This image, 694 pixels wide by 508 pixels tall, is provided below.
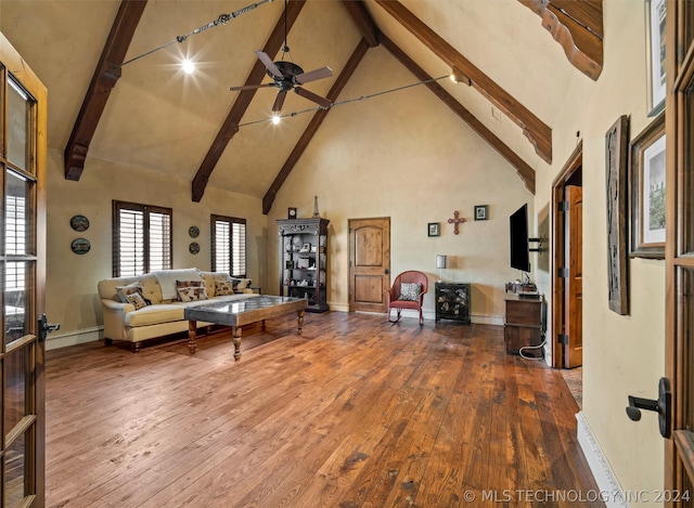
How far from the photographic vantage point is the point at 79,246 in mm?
4871

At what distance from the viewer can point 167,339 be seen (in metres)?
5.02

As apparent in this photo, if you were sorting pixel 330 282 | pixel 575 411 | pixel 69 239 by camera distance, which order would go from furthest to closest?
1. pixel 330 282
2. pixel 69 239
3. pixel 575 411

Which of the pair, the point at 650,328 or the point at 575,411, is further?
the point at 575,411

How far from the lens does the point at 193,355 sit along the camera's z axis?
424 centimetres

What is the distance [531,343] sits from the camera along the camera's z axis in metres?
4.11

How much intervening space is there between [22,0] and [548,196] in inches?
241

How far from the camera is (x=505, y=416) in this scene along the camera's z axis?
2621mm

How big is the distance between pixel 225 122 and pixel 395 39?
3534 millimetres

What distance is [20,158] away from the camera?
1.35 meters

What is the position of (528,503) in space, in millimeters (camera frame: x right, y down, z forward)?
(968, 1329, 1712)

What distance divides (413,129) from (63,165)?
19.8 ft

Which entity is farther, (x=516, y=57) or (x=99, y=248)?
(x=99, y=248)

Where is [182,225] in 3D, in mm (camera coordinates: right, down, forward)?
(-3295, -565, 6441)

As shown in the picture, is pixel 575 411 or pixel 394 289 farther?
pixel 394 289

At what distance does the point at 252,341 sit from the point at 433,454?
3.40 meters

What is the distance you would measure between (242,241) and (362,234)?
9.80 ft

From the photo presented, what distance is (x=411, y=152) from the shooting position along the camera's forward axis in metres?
6.71

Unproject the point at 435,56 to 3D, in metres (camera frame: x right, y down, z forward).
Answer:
(1.23, -2.75, 4.48)

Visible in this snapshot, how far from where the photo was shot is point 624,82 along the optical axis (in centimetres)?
149

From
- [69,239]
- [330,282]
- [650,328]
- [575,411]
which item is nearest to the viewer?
[650,328]

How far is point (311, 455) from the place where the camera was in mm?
2131

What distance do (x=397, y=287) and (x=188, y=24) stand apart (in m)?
5.47
